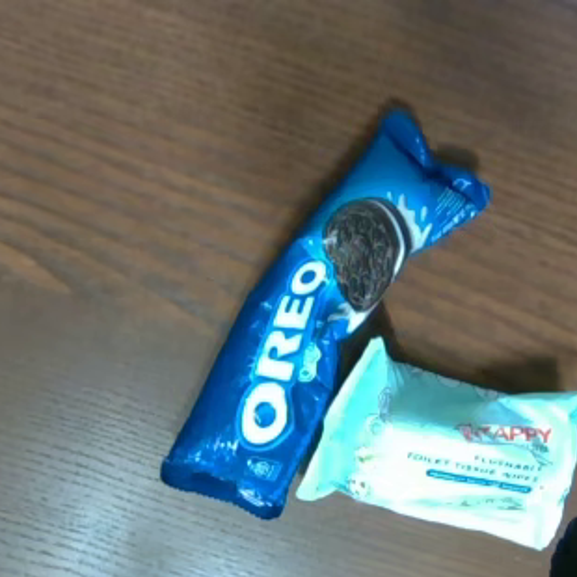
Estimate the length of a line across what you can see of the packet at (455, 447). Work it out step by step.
Physical size ≈ 11.1 cm
Edge pixels: (327, 415), (573, 477)
Apparent size = √((573 - 327)² + (477 - 415)²) = 254 px
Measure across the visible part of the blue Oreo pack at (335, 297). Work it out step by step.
Physical size ≈ 18.8 cm
Edge pixels: (204, 494), (431, 154)
Apparent size = √((431 - 204)² + (494 - 154)²) = 409 px
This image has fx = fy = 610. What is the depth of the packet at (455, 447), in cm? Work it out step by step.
Depth = focal length · physical size / apparent size = 610 · 11.1 / 254 = 26.7 cm
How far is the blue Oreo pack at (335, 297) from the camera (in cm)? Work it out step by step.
Depth = focal length · physical size / apparent size = 610 · 18.8 / 409 = 28.0 cm
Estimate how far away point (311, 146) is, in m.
0.289
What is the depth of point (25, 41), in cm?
28.4
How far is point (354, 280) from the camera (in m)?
0.263
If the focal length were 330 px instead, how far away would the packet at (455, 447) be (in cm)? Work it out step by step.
Depth = focal length · physical size / apparent size = 330 · 11.1 / 254 = 14.4 cm
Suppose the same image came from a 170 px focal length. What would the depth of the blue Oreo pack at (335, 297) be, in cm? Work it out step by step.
Depth = focal length · physical size / apparent size = 170 · 18.8 / 409 = 7.8 cm
